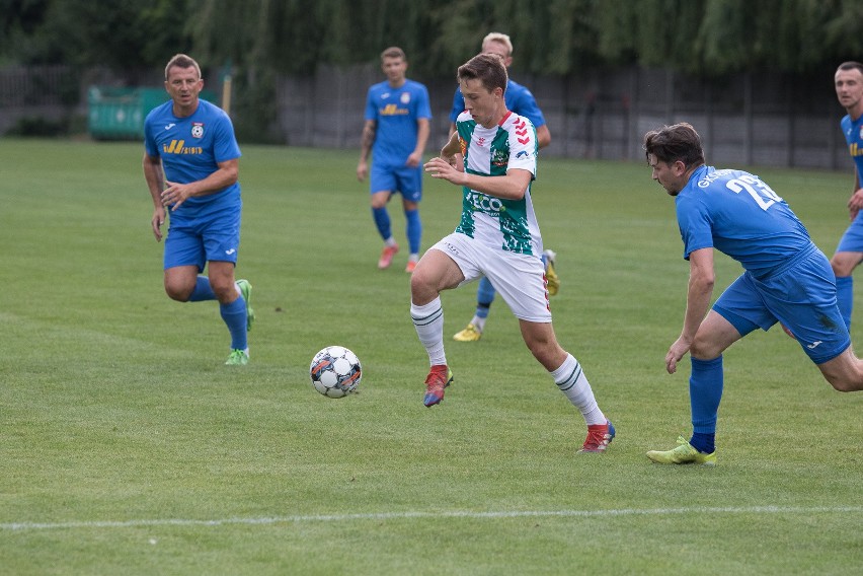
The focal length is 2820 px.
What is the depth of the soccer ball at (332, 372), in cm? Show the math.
Endpoints: (335, 345), (335, 398)
True size ≈ 30.1 cm
Apparent size = 398 - 345 = 53 px
Depth = focal length * true size / apparent size = 2820 * 30.1 / 53 = 1601.5 cm
